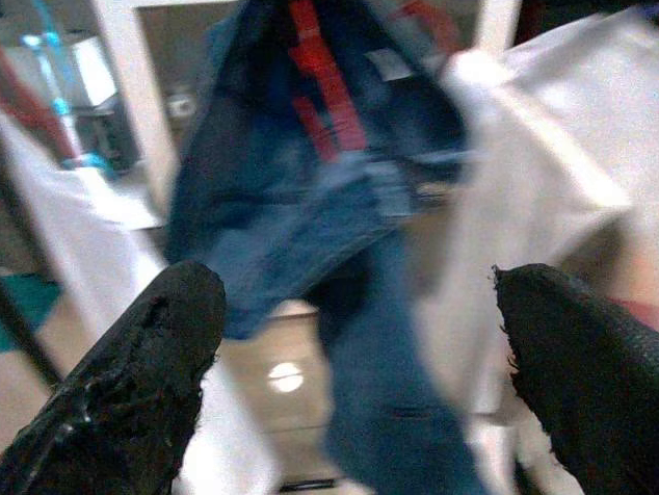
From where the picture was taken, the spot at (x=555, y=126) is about 23.3 centimetres away.
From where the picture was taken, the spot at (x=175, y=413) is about 7.0 centimetres away.
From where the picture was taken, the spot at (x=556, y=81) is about 36.4 centimetres away.
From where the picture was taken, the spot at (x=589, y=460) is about 7.1 centimetres away.
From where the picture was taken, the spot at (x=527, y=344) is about 8.9 centimetres away.
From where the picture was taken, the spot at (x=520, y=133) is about 23.0 centimetres away.
